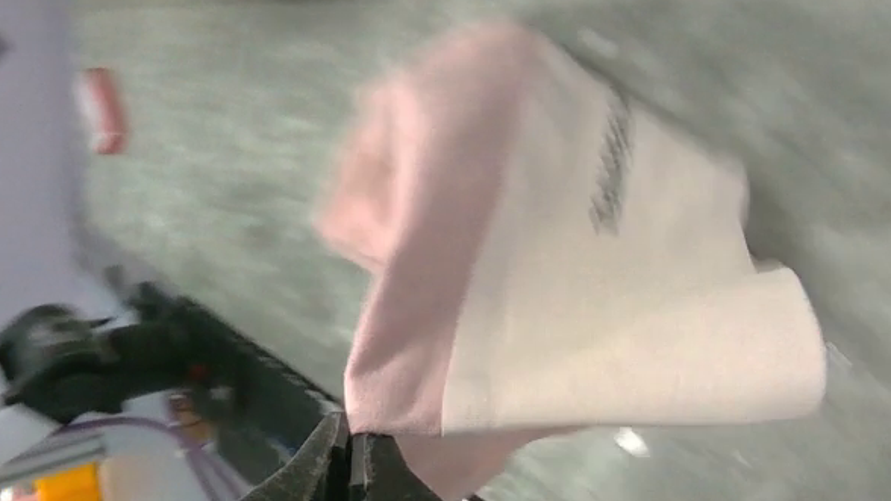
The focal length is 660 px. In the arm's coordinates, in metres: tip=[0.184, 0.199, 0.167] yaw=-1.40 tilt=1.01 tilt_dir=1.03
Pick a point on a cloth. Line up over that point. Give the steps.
Cloth: pixel (614, 267)
Going straight down, the gripper lands at: (692, 318)
Gap right in the picture ≈ -0.014 m
Gap up in the picture ≈ 0.022 m
Picture right, in the arm's axes = (cos(yaw), sin(yaw)) = (cos(-1.40), sin(-1.40)) = (0.170, -0.985)
Picture up, in the arm's axes = (-sin(yaw), cos(yaw)) = (0.985, 0.170)
Move = gap right · picture right + gap up · picture up = -0.014 · (0.170, -0.985) + 0.022 · (0.985, 0.170) = (0.019, 0.018) m
Goal = tip + move = (0.184, 0.199) + (0.019, 0.018) = (0.203, 0.217) m
Length of the move = √(0.019² + 0.018²) = 0.026 m
Already lined up (within 0.02 m)? 0.026 ≥ 0.02, so no
